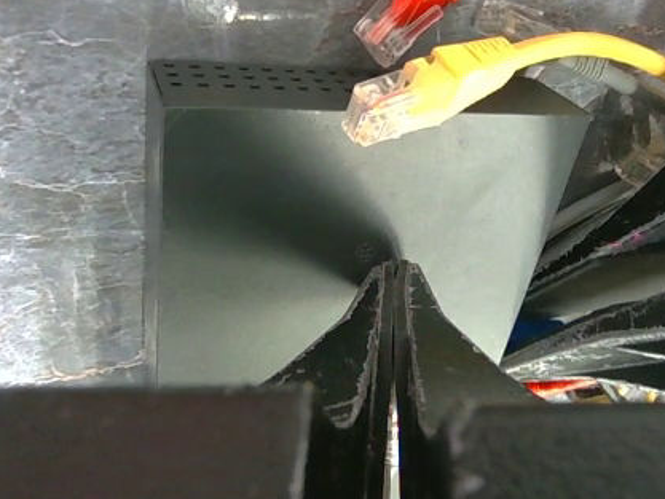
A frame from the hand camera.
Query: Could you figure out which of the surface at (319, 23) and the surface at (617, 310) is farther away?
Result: I'd go with the surface at (617, 310).
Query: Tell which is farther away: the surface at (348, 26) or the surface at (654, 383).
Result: The surface at (654, 383) is further.
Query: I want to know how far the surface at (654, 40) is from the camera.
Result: It's about 18.7 cm away.
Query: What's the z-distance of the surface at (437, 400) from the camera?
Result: The surface at (437, 400) sits about 7.6 cm away.
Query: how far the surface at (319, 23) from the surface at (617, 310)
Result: ~11.2 cm
